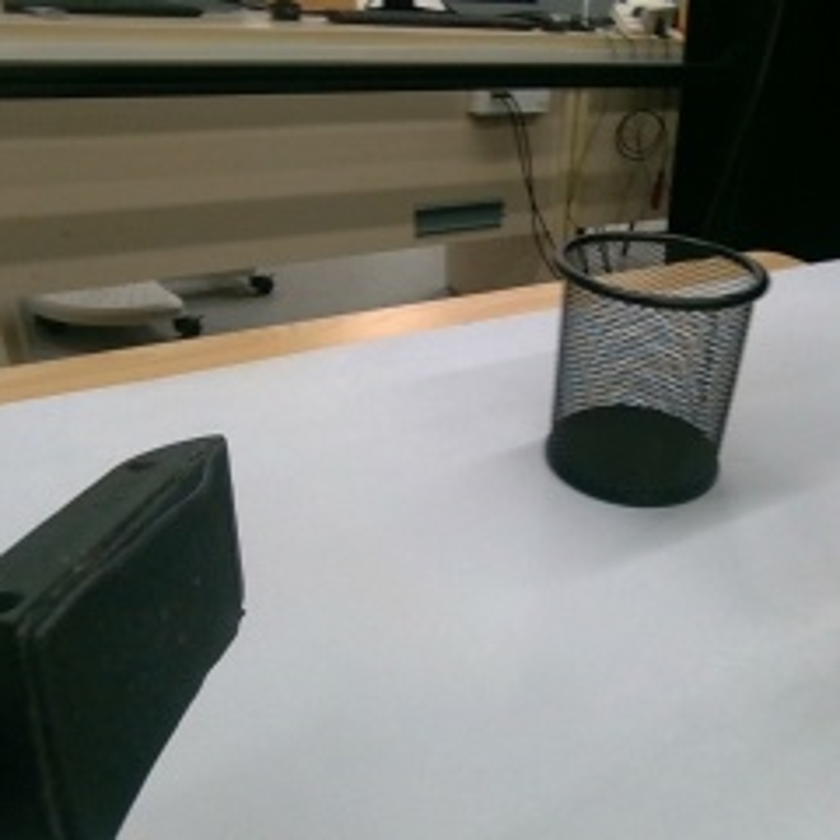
(1) Would someone who claims the cup lies left of the image centre be mistaken?
A. yes B. no
Solution: A
(2) If the robot turns its camera a little to the left, does the cup move toward the middle of the view?
A. no B. yes
Solution: A
